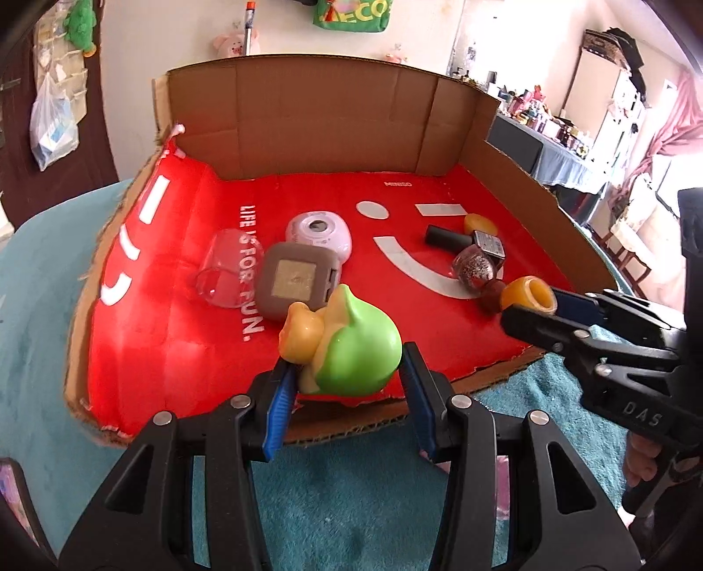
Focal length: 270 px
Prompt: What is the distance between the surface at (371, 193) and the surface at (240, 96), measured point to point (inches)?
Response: Roughly 6.8 in.

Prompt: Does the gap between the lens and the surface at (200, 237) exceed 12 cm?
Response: Yes

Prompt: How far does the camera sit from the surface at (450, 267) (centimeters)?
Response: 22.2 cm, roughly.

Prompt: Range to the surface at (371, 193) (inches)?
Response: 11.1 in from the camera.

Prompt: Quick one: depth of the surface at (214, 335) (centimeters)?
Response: Looks like 14.8 cm.

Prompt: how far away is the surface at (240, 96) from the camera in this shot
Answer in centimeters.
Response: Close to 20.1 cm.

